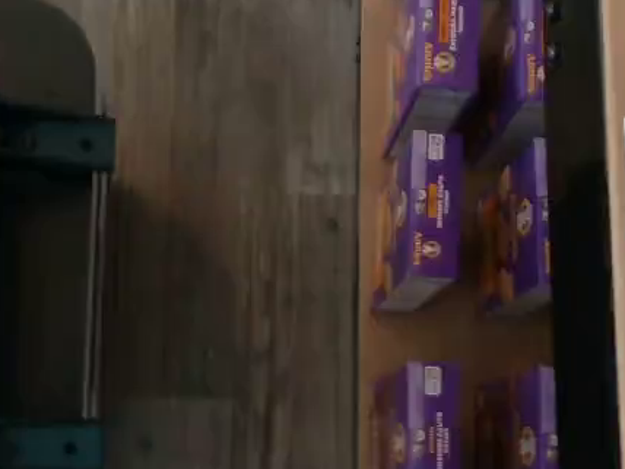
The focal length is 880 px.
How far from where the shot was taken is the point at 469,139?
1037 mm

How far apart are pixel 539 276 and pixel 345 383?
0.31 meters

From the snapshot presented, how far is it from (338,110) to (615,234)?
0.81m

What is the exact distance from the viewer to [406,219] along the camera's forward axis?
0.82 meters

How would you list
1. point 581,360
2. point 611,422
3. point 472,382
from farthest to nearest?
point 472,382 > point 581,360 > point 611,422

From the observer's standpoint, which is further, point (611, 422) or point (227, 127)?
point (227, 127)

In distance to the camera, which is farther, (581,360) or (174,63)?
(174,63)

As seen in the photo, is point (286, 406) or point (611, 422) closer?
point (611, 422)

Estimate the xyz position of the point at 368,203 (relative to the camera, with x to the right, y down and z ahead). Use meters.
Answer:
(0.065, -0.035, 1.021)

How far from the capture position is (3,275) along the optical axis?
0.70 m

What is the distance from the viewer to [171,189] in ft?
3.52

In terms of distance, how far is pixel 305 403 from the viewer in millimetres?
1020

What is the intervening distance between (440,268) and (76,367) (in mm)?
327

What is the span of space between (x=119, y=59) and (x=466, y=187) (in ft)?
1.50

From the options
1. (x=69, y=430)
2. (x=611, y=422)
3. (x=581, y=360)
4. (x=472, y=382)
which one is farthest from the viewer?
(x=472, y=382)

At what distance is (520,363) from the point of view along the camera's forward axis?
38.66 inches

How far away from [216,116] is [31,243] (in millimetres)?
437

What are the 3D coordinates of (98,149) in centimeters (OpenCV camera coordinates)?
(-16.9, -6.7, 70.2)

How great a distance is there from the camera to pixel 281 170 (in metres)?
1.09

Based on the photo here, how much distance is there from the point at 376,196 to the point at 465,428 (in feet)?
0.92

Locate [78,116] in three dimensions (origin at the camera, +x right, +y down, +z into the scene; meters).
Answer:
(-0.183, -0.092, 0.693)

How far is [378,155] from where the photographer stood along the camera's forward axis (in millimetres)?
1036

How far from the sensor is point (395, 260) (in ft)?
2.81
